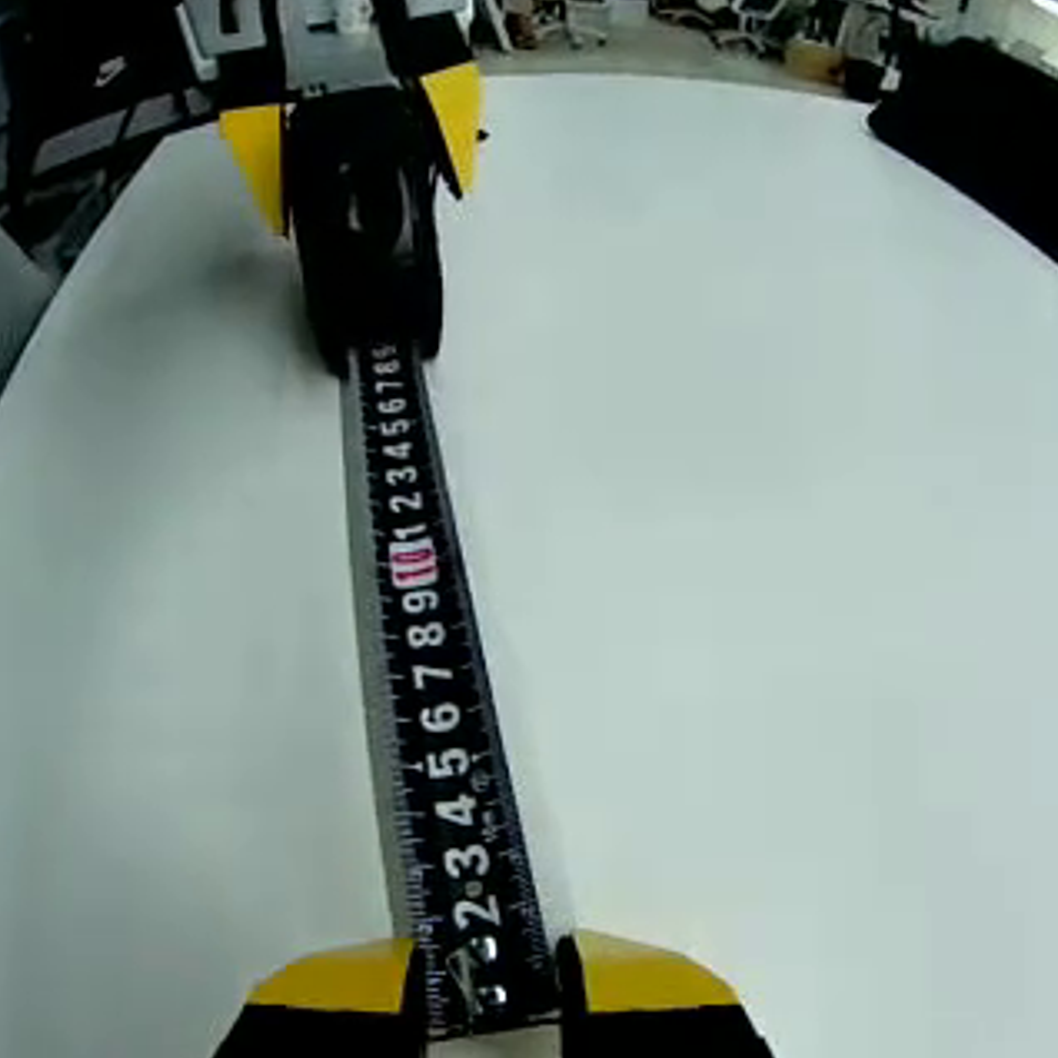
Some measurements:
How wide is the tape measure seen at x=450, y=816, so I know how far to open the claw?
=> 2.7cm
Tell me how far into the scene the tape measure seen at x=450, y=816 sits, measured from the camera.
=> 12.9cm
